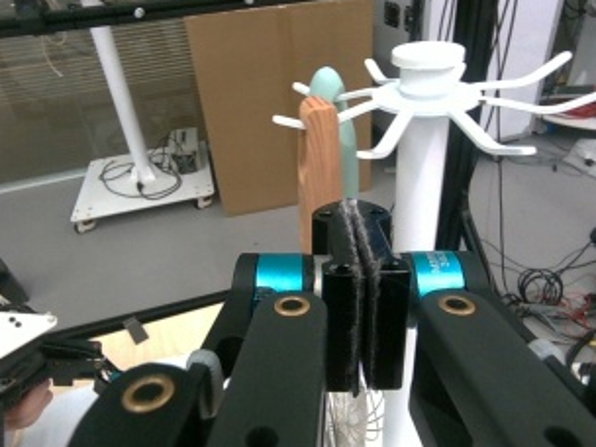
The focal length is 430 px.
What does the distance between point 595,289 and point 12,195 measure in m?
2.77

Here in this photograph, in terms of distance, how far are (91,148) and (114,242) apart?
82.8 cm

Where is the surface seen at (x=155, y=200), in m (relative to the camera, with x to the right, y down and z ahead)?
(-0.665, -0.106, 2.005)

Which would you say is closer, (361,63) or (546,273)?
(546,273)

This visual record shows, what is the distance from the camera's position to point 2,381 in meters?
0.38

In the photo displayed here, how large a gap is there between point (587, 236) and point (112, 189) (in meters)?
2.15

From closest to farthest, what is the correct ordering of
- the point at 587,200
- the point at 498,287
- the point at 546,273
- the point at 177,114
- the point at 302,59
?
the point at 546,273 → the point at 498,287 → the point at 302,59 → the point at 587,200 → the point at 177,114

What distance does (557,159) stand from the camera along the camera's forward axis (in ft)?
7.19

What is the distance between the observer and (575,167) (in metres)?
2.12

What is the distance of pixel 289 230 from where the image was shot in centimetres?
187.5

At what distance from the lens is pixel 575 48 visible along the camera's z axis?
2429mm

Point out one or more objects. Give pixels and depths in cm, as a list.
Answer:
- teal-handled utensil [330,87]: 17.5 cm
- wooden handle [320,151]: 15.5 cm

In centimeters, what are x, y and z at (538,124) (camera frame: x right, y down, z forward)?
(137.8, -56.9, 240.7)

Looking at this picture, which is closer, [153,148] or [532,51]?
[532,51]

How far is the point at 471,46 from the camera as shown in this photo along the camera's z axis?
3.688 ft

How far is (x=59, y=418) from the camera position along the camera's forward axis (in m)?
0.53

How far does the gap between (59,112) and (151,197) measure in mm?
802

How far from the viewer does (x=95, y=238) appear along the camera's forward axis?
1.94 m
